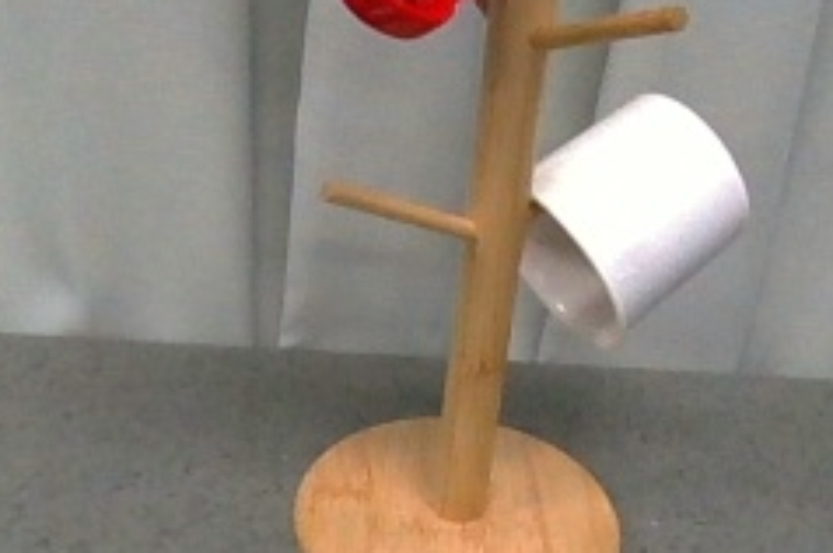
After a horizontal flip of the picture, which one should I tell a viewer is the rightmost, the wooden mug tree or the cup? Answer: the wooden mug tree
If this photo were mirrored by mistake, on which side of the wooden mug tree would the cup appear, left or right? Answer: left
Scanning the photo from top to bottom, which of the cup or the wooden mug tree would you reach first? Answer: the cup
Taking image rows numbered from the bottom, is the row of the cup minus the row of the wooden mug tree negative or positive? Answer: positive
